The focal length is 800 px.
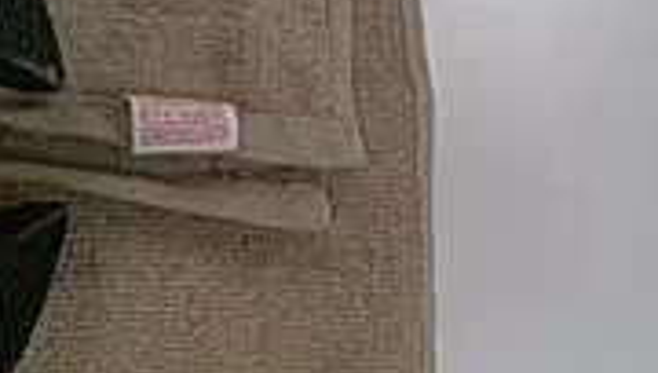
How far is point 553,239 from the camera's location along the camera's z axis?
11.24 inches

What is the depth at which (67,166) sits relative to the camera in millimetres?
213

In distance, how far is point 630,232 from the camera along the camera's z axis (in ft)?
0.99

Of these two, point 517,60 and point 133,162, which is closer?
point 133,162

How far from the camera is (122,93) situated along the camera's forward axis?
0.22 metres

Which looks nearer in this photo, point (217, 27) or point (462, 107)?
point (217, 27)

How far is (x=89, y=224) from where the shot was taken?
0.22 m

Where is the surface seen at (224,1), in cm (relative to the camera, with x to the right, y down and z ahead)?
(-3.2, -5.6, 23.9)

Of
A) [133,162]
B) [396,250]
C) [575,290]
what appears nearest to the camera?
[133,162]

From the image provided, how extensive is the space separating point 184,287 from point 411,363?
0.246ft

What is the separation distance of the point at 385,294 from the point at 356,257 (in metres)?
0.01

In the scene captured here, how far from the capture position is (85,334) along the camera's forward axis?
0.690 ft

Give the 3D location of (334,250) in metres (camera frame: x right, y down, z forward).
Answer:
(0.002, 0.019, 0.244)

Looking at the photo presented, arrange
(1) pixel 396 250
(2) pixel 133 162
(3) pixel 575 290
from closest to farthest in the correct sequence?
(2) pixel 133 162, (1) pixel 396 250, (3) pixel 575 290

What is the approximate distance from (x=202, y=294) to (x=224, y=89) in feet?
0.20

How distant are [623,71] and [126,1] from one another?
0.652 feet

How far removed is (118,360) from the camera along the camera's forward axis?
0.697ft

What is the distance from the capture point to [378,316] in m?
0.25

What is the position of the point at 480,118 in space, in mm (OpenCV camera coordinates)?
(54, -24, 283)

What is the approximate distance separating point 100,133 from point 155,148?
0.048 ft

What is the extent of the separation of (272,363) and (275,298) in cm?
1.9

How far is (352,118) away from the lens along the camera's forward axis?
0.824 feet

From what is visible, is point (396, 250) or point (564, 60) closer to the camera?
point (396, 250)
